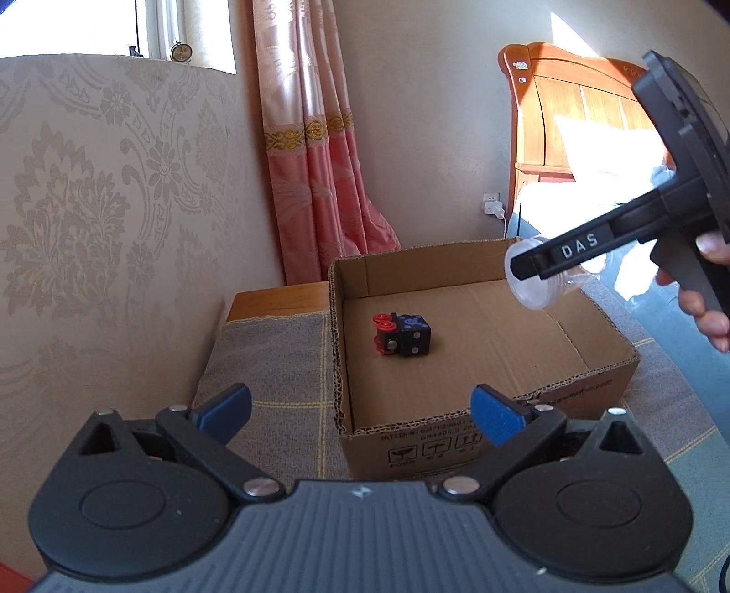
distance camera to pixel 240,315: 45.1 centimeters.
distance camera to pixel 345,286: 41.9 centimeters.
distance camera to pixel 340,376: 24.0 centimeters.
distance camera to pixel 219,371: 35.5 centimeters.
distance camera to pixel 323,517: 5.1 centimeters.
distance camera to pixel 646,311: 61.2 centimeters.
